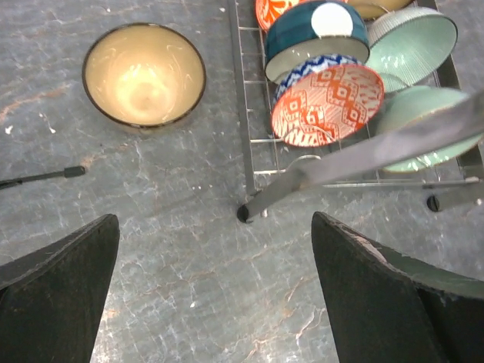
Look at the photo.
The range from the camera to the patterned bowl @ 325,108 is 0.398 metres.
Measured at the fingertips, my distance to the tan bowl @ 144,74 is 0.307 metres.
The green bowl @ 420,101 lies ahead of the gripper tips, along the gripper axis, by 0.189 metres.
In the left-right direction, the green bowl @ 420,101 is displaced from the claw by 0.206 metres right.
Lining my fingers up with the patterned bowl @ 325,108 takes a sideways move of 0.132 metres right.
